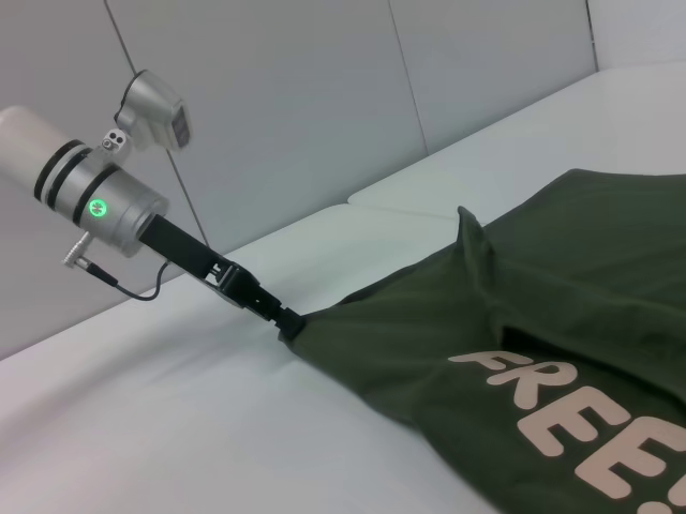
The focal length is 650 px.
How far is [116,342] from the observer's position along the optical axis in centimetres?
71.9

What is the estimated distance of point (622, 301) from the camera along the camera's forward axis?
0.46 m

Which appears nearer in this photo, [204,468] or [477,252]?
[204,468]

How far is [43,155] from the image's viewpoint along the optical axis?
50.1 cm

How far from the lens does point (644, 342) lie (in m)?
0.42

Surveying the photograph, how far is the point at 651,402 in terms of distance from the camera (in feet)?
1.20

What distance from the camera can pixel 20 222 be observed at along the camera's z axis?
76.6 cm

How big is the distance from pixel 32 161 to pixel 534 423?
406 mm

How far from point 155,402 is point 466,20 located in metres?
0.79

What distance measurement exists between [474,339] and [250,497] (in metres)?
0.20

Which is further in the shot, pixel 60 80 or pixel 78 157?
pixel 60 80

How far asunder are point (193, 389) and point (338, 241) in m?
0.30

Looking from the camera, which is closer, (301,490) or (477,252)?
(301,490)

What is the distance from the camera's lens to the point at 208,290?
2.568 ft

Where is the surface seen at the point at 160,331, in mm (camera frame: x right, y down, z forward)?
(-205, 80, 708)

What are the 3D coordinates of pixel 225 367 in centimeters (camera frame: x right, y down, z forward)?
(-11.0, 9.8, 57.9)

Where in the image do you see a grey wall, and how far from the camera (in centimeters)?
[323, 96], 94.8 centimeters

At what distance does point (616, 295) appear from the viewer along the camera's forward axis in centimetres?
47.7
